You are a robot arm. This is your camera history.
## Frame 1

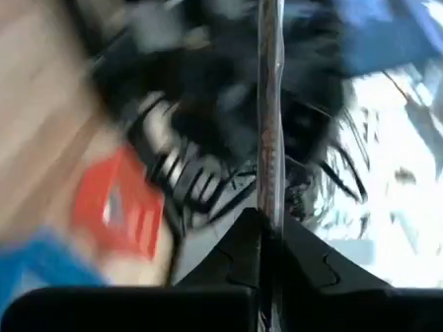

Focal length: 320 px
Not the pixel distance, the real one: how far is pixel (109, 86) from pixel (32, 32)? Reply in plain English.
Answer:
Best guess: 13.7 cm.
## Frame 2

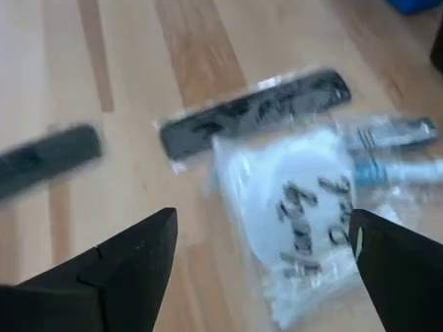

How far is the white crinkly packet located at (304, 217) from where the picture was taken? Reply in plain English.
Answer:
The white crinkly packet located at (304, 217) sits about 14.2 cm away.
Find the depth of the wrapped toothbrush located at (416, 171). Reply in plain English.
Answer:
About 17.3 cm.
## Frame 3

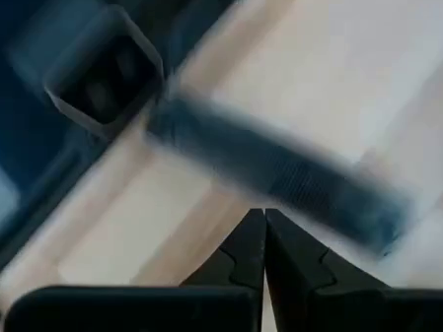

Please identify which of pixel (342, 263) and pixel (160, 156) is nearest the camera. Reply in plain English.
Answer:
Looks like pixel (342, 263).
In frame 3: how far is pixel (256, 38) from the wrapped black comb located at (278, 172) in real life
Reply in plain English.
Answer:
Estimated: 7.2 cm.
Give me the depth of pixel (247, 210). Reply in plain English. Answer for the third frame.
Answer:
It's about 14.5 cm away.
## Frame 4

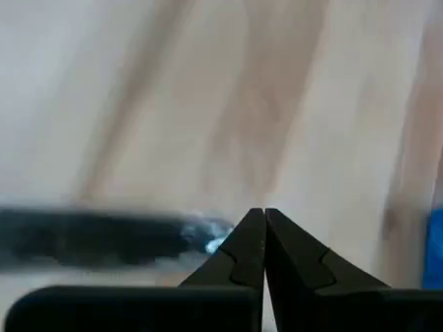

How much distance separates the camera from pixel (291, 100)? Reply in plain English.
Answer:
It's 20.5 cm away.
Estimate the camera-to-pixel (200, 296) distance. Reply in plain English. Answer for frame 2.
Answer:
15.6 cm.
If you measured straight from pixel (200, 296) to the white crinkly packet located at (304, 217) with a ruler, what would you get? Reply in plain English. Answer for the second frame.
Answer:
Close to 6.4 cm.
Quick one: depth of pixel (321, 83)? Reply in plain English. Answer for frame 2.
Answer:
About 21.3 cm from the camera.
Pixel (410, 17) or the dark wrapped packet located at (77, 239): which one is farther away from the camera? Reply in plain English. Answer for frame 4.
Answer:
pixel (410, 17)
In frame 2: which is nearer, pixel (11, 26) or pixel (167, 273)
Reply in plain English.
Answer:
Pixel (167, 273).
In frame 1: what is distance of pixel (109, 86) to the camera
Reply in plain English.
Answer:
Depth: 51.1 cm.
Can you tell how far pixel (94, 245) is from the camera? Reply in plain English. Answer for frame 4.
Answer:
15.6 cm from the camera.
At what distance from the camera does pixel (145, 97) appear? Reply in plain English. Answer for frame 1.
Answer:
52.8 cm from the camera.
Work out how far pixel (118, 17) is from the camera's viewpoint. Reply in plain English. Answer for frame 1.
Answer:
Around 58.7 cm.
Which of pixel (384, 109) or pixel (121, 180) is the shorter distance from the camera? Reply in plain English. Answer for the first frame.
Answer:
Should be pixel (121, 180).
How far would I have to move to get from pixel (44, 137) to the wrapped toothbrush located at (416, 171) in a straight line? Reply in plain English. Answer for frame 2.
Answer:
Roughly 22.0 cm.
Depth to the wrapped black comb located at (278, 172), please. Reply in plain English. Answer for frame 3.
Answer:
14.5 cm or so.
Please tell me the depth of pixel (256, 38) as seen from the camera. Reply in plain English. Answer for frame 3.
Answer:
Depth: 16.4 cm.
